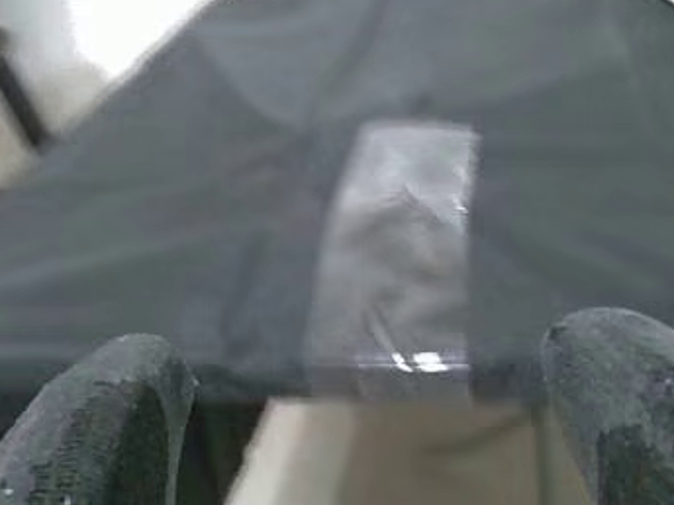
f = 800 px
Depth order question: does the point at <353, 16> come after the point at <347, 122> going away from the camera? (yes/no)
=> yes
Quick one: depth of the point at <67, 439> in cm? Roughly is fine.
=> 7 cm
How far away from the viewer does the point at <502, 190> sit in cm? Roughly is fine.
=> 37 cm
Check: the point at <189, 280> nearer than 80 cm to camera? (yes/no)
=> yes
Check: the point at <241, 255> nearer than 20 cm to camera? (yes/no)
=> no
